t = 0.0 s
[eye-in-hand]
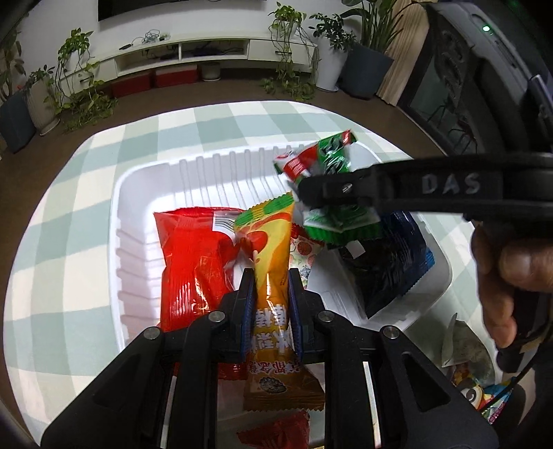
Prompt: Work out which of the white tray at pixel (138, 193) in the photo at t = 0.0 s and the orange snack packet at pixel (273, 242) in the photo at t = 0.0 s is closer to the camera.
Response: the orange snack packet

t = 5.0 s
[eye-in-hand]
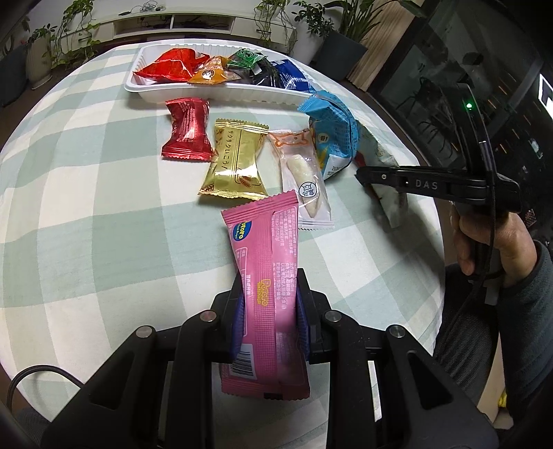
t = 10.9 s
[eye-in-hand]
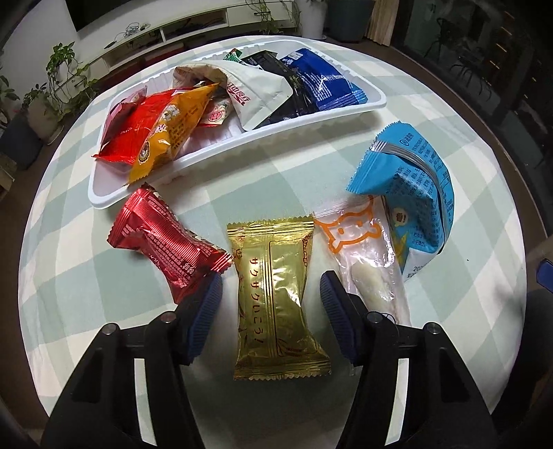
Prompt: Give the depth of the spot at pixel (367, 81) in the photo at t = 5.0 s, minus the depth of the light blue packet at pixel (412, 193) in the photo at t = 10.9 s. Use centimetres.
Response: 199.6 cm

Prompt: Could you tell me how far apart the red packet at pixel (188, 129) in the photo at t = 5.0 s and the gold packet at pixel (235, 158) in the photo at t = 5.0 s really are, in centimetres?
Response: 5.6 cm

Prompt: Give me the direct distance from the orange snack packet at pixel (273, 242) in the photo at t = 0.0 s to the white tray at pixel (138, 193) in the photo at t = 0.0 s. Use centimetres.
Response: 15.1 cm

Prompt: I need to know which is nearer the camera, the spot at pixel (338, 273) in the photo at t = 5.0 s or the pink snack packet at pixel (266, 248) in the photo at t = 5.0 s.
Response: the pink snack packet at pixel (266, 248) in the photo at t = 5.0 s

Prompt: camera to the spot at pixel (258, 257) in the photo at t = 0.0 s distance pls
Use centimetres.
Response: 10.8 cm

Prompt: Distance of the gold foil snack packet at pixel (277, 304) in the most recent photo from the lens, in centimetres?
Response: 10.4 cm

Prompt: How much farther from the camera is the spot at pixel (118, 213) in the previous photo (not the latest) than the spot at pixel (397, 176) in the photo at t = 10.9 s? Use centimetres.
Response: 3.5 cm

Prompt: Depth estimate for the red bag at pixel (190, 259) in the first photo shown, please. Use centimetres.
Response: 12.2 cm

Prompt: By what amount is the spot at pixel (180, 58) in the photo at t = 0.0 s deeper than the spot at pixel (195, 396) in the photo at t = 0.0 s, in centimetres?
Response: 116.5 cm

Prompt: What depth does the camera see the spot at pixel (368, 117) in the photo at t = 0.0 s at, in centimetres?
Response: 163.5 cm

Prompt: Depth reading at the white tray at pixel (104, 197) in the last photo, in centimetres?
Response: 12.6 cm

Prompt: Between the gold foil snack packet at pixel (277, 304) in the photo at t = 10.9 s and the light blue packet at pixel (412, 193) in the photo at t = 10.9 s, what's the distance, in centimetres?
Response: 9.2 cm

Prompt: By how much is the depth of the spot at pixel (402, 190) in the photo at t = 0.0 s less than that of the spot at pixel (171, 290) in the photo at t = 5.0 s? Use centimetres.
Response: 3.8 cm

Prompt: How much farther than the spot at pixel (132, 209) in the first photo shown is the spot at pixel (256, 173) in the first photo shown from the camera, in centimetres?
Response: 5.8 cm

